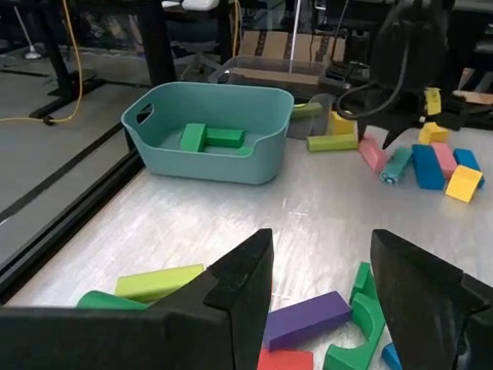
Were both items moved onto the same ray from the camera without changing their distances, which would be the occluded one, the green cube block at [223, 138] or the purple block at [303, 320]?
the green cube block
To drag the purple block at [303, 320] away from the green cube block at [223, 138], should I pull it leftward in the picture?
no
Should I advise someone starting from the green cube block at [223, 138] to search to the left in the image for the purple block at [303, 320]?
no
